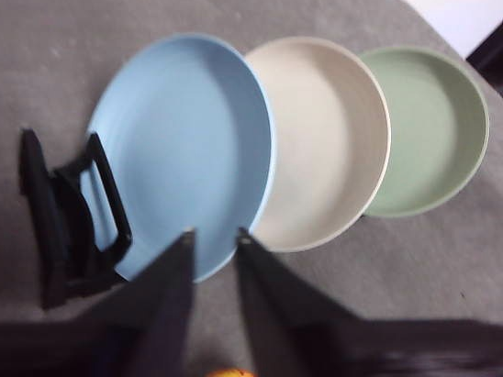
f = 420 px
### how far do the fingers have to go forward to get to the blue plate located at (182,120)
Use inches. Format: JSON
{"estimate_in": 9.1}

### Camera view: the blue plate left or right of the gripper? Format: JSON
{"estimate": "left"}

